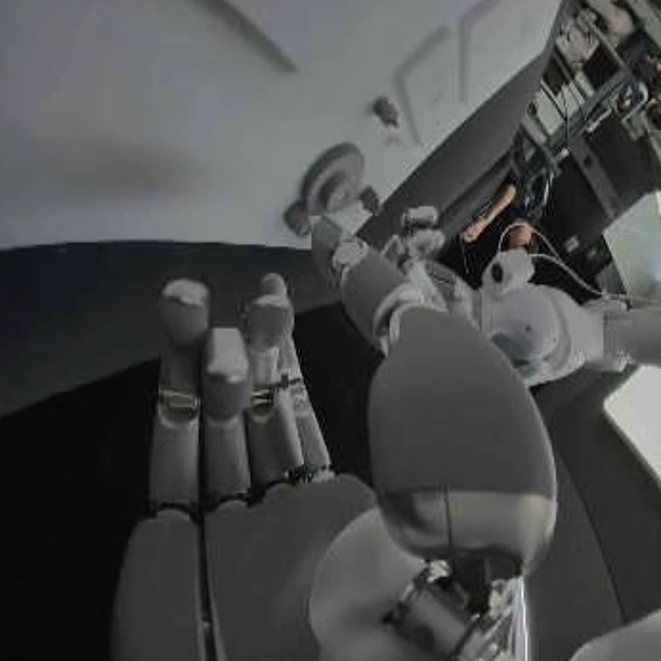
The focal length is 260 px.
distance camera pixel (x=226, y=149)
[inches] 4.8 inches
At what distance from the camera does pixel (x=161, y=92) appear in inches? 2.9 inches
Quick one: depth of pixel (x=130, y=304) in inches? 6.4 inches
From this vantage point, how far off is pixel (x=375, y=92) in inches? 5.9 inches
